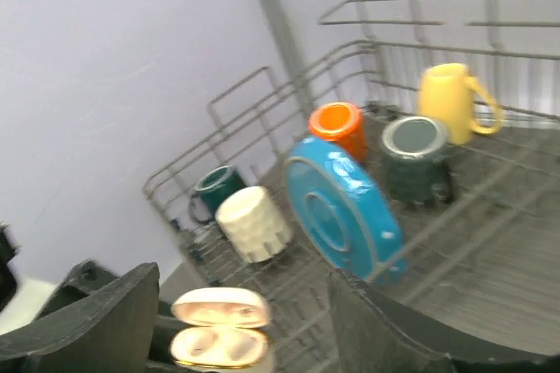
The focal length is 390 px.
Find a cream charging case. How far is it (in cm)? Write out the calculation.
Location: (223, 342)
Endpoints: (180, 332), (266, 336)
Apparent size = sqrt((266 - 180)**2 + (336 - 332)**2) = 86 px
True size ~ 4.8 cm
Depth = focal length * true size / apparent size = 390 * 4.8 / 86 = 21.8 cm
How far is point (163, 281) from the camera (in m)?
0.728
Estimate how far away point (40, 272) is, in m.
0.645
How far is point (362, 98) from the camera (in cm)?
79.9
